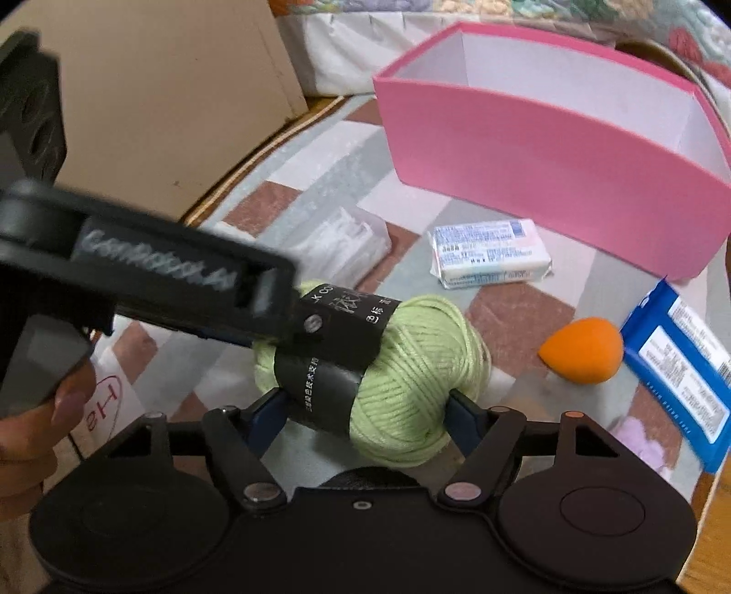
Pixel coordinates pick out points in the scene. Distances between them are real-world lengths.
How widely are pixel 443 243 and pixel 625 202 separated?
135 millimetres

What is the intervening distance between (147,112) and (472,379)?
373 millimetres

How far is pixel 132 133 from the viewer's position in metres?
0.254

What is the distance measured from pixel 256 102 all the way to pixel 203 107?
0.241 feet

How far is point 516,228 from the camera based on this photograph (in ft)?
0.712

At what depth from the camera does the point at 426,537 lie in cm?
4.7

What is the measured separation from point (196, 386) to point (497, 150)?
11.10 inches

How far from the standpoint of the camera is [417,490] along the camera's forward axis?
0.059 meters

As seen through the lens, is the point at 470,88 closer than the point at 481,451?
No

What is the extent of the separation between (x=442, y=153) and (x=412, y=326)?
17.6 centimetres

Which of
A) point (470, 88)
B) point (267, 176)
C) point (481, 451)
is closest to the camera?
point (481, 451)

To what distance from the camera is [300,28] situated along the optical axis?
1.167 ft

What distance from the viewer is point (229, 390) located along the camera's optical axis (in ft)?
0.755

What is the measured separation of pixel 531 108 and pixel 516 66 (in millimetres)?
206

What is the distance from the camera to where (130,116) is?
9.52 inches

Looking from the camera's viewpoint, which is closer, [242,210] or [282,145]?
[242,210]

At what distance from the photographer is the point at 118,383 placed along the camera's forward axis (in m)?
0.260

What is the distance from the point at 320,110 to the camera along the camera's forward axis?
41.3 cm

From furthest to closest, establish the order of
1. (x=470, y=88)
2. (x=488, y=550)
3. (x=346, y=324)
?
(x=470, y=88)
(x=346, y=324)
(x=488, y=550)

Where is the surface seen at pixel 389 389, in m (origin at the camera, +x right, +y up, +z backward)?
(0.012, -0.029, -0.132)

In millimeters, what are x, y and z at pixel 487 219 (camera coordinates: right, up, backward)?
(103, 77, -253)

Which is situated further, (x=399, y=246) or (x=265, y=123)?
(x=265, y=123)

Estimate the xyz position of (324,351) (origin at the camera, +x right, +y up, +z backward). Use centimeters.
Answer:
(-1.4, -1.4, -13.6)
